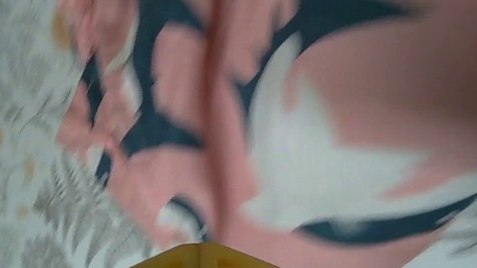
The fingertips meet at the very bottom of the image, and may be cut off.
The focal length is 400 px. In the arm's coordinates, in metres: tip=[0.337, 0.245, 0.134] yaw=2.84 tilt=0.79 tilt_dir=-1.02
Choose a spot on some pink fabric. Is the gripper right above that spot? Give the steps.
Pink fabric: pixel (322, 71)
Spot straight below the gripper: (316, 207)
Offset right in the picture ~ 0.008 m
Offset up in the picture ~ 0.053 m
Picture right, in the arm's axes = (cos(yaw), sin(yaw)) = (cos(2.84), sin(2.84)) = (-0.955, 0.297)
Picture up, in the arm's axes = (-sin(yaw), cos(yaw)) = (-0.297, -0.955)
Move = offset right * picture right + offset up * picture up = 0.008 * (-0.955, 0.297) + 0.053 * (-0.297, -0.955) = (-0.023, -0.048) m
New position = tip + move = (0.337, 0.245) + (-0.023, -0.048) = (0.314, 0.197) m
Distance to move = sqrt((-0.023)**2 + (-0.048)**2) = 0.053 m
Lined up (within 0.02 m)? 0.053 >= 0.02, so no
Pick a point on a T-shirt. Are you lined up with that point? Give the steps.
T-shirt: pixel (353, 82)
Spot straight below the gripper: (316, 207)
Offset right in the picture ~ 0.019 m
Offset up in the picture ~ 0.048 m
Picture right, in the arm's axes = (cos(yaw), sin(yaw)) = (cos(2.84), sin(2.84)) = (-0.955, 0.297)
Picture up, in the arm's axes = (-sin(yaw), cos(yaw)) = (-0.297, -0.955)
Move = offset right * picture right + offset up * picture up = 0.019 * (-0.955, 0.297) + 0.048 * (-0.297, -0.955) = (-0.032, -0.040) m
New position = tip + move = (0.337, 0.245) + (-0.032, -0.040) = (0.305, 0.205) m
Distance to move = sqrt((-0.032)**2 + (-0.040)**2) = 0.051 m
Lined up (within 0.02 m)? 0.051 >= 0.02, so no
